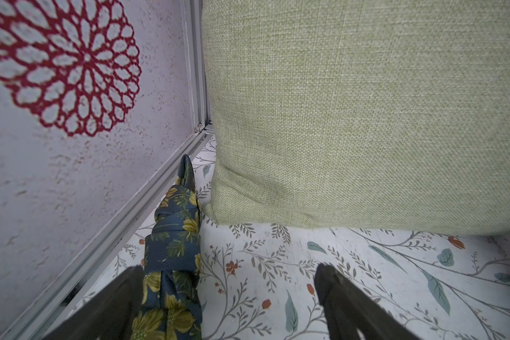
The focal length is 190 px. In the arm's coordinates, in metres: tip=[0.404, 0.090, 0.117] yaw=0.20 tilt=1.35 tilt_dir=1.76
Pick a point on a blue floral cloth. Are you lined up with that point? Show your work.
Blue floral cloth: pixel (169, 318)
Going straight down, the gripper lands at: (230, 335)
Error right in the image ≈ -0.054 m
Error up in the image ≈ 0.010 m
Image right, in the arm's axes = (cos(yaw), sin(yaw)) = (cos(0.20), sin(0.20)) = (0.980, 0.199)
Image up, in the arm's axes = (-sin(yaw), cos(yaw)) = (-0.199, 0.980)
Move = error right * image right + error up * image up = -0.054 * (0.980, 0.199) + 0.010 * (-0.199, 0.980) = (-0.055, -0.001) m
Target = tip + move = (0.404, 0.090) + (-0.055, -0.001) = (0.349, 0.089) m
Distance to move = sqrt((-0.055)^2 + (-0.001)^2) = 0.055 m
Lined up (within 0.02 m)? 0.055 >= 0.02, so no
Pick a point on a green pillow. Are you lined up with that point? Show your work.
Green pillow: pixel (366, 97)
Going straight down, the gripper lands at: (230, 335)
Error right in the image ≈ 0.087 m
Error up in the image ≈ 0.085 m
Image right, in the arm's axes = (cos(yaw), sin(yaw)) = (cos(0.20), sin(0.20)) = (0.980, 0.199)
Image up, in the arm's axes = (-sin(yaw), cos(yaw)) = (-0.199, 0.980)
Move = error right * image right + error up * image up = 0.087 * (0.980, 0.199) + 0.085 * (-0.199, 0.980) = (0.068, 0.101) m
Target = tip + move = (0.404, 0.090) + (0.068, 0.101) = (0.472, 0.191) m
Distance to move = sqrt(0.068^2 + 0.101^2) = 0.122 m
Lined up (within 0.02 m)? 0.122 >= 0.02, so no
